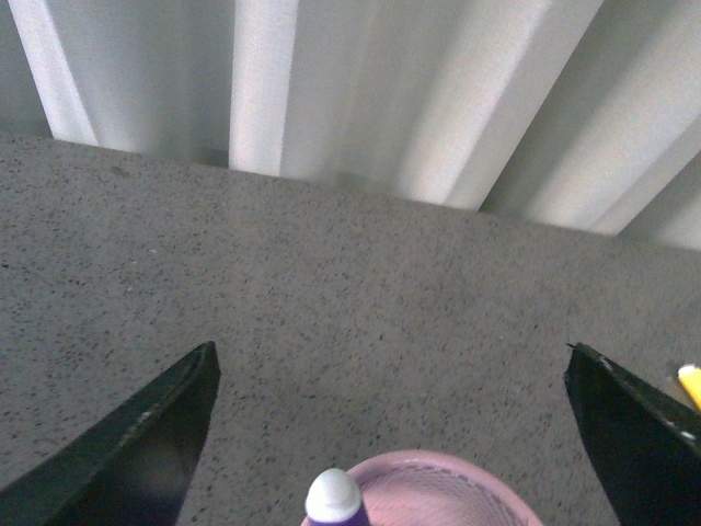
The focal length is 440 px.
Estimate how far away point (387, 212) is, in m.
0.386
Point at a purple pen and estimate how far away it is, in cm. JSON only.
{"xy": [334, 499], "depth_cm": 10.7}
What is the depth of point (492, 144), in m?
0.372
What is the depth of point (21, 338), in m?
0.236
